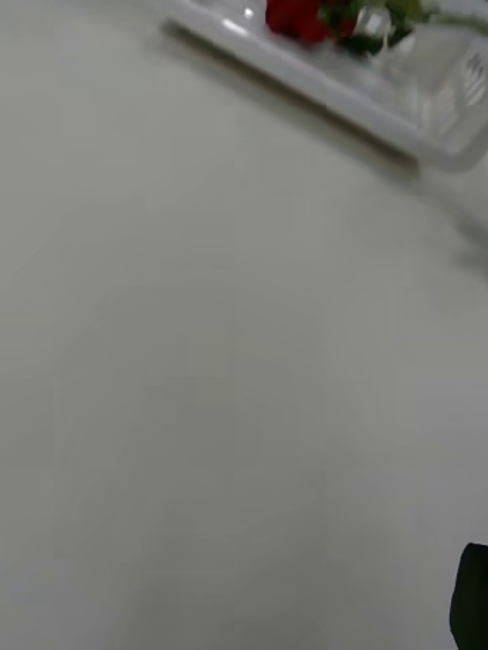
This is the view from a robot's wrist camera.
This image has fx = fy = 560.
nearest pick (point column 295, row 520, point column 173, row 9):
Point column 295, row 520.
nearer item, point column 484, row 31 vs point column 134, row 375:
Point column 134, row 375.
lens-to-point column 30, row 152 distance:
36 cm.
additional distance point column 280, row 268 beyond point column 436, row 545:
8 cm.
distance between point column 280, row 268 and point column 30, row 152:
19 cm.
